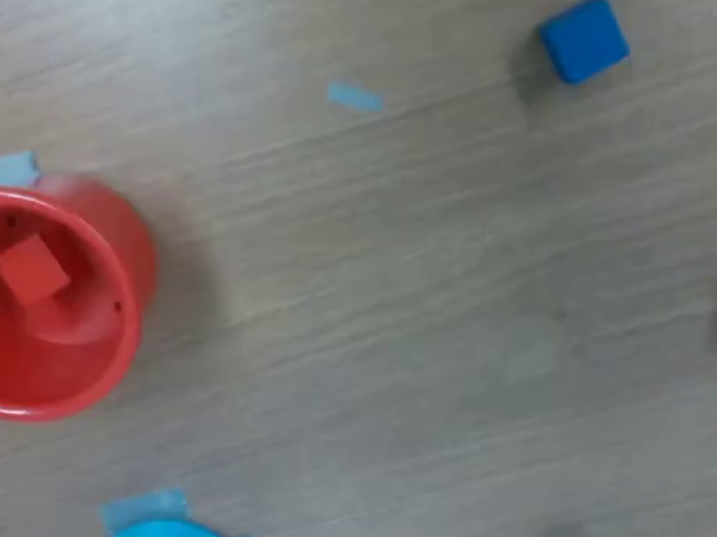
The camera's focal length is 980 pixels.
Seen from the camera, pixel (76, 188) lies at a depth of 16 inches.
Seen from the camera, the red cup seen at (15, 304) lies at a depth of 18 inches.
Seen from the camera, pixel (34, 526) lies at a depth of 19 inches.
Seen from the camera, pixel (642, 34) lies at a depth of 17 inches.
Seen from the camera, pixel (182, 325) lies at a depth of 18 inches.
